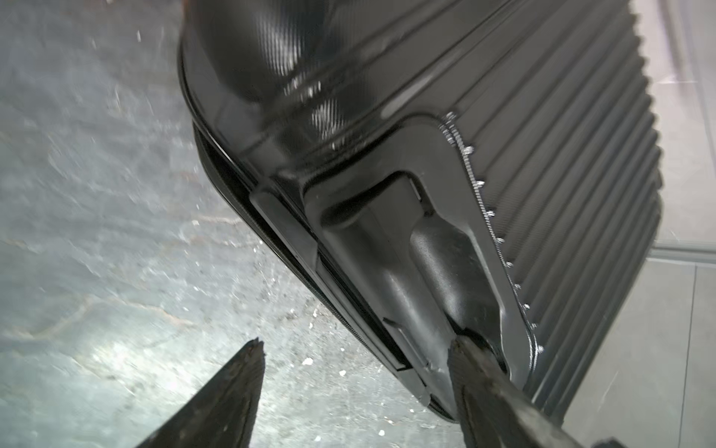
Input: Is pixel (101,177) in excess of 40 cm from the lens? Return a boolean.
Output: False
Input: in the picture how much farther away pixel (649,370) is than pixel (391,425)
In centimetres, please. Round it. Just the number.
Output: 17
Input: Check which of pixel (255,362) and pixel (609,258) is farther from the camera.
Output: pixel (609,258)
